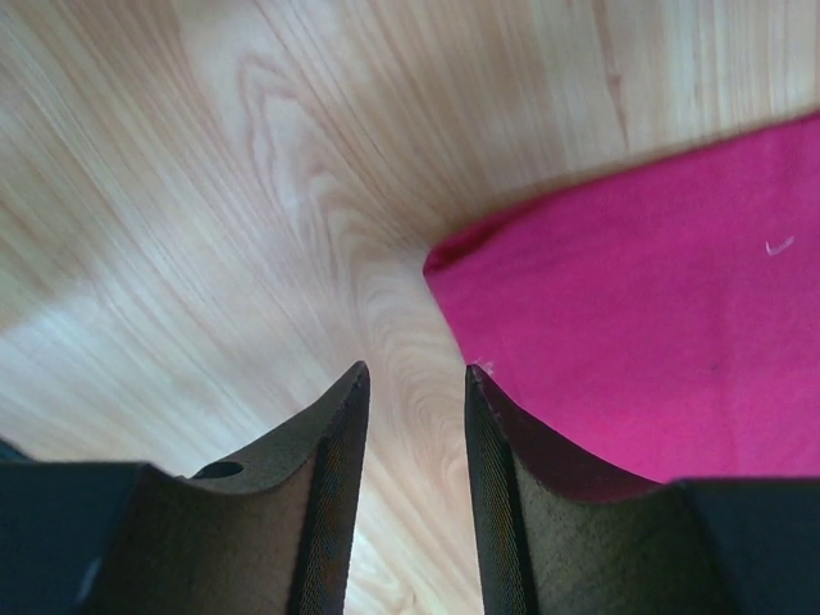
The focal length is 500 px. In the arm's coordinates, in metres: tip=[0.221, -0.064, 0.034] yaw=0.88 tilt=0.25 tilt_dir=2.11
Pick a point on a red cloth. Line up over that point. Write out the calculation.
Red cloth: pixel (638, 304)
Going straight down, the gripper lands at: (408, 321)
Error right in the image ≈ 0.079 m
Error up in the image ≈ 0.006 m
Image right, in the arm's axes = (cos(yaw), sin(yaw)) = (cos(0.88), sin(0.88)) = (0.637, 0.771)
Image up, in the arm's axes = (-sin(yaw), cos(yaw)) = (-0.771, 0.637)
Move = error right × image right + error up × image up = 0.079 × (0.637, 0.771) + 0.006 × (-0.771, 0.637) = (0.046, 0.065) m
Target = tip + move = (0.221, -0.064) + (0.046, 0.065) = (0.267, 0.001) m
Distance to move = √(0.046² + 0.065²) = 0.080 m
Lined up already (within 0.02 m)? 0.080 ≥ 0.02, so no
